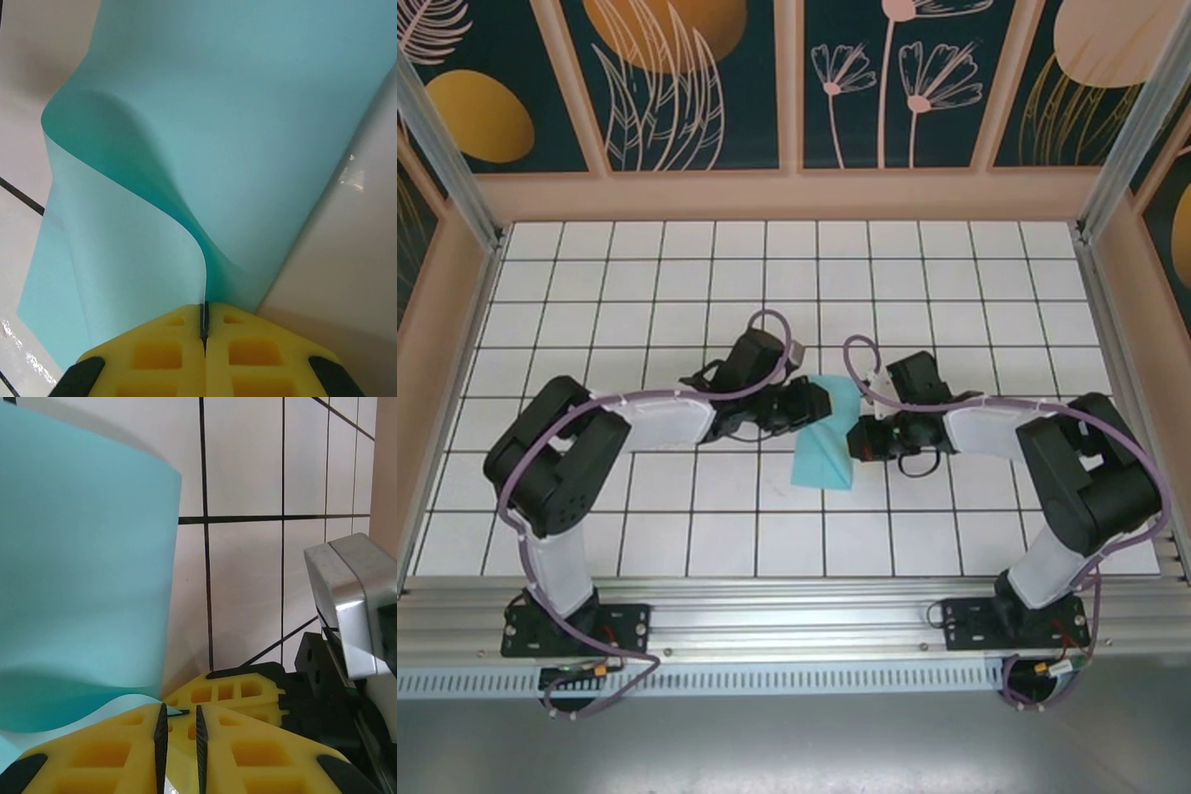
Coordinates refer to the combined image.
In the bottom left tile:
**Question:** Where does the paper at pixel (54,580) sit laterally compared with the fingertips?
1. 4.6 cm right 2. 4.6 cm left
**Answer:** 2. 4.6 cm left

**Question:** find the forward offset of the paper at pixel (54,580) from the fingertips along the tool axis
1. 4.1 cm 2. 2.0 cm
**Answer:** 1. 4.1 cm

